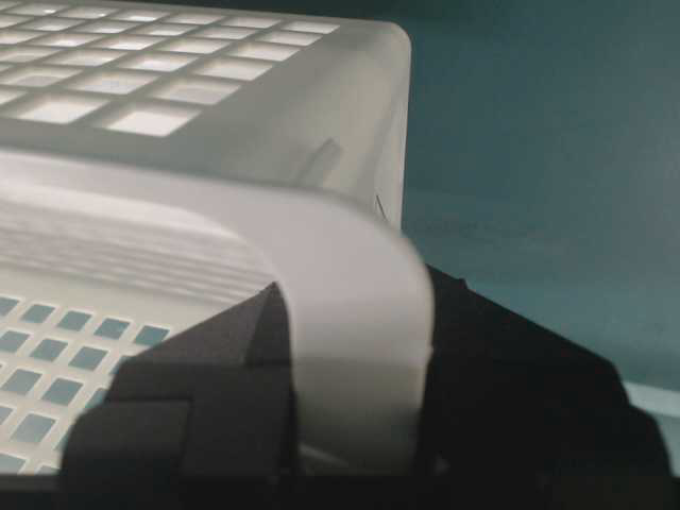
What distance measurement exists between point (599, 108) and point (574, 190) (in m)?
0.028

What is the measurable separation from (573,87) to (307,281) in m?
0.149

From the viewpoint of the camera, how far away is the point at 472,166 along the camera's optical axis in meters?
0.227

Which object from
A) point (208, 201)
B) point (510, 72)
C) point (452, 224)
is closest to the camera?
point (208, 201)

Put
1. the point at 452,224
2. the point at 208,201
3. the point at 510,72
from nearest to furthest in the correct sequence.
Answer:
the point at 208,201, the point at 510,72, the point at 452,224

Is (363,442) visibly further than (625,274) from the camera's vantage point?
No

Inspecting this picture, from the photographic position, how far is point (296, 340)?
0.093m

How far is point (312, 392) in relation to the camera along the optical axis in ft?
0.312

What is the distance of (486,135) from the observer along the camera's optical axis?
22.0 cm

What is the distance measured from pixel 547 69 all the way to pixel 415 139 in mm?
46

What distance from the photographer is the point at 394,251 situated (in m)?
0.085

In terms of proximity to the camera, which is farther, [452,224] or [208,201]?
[452,224]

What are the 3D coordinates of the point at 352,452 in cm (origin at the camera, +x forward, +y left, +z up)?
(9.8, -0.2, -2.7)

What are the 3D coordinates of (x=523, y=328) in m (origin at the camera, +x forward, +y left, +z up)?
(0.105, -0.028, -0.010)

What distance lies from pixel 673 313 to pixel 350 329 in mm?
188

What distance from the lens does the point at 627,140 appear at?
210 mm

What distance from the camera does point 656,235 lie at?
225mm

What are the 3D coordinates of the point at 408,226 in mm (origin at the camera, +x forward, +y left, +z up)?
(247, -26, 14)

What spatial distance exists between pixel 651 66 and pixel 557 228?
0.059 m

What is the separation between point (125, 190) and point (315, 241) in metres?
0.024

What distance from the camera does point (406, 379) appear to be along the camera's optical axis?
92 millimetres

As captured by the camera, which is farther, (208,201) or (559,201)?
(559,201)

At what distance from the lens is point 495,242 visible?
9.51 inches
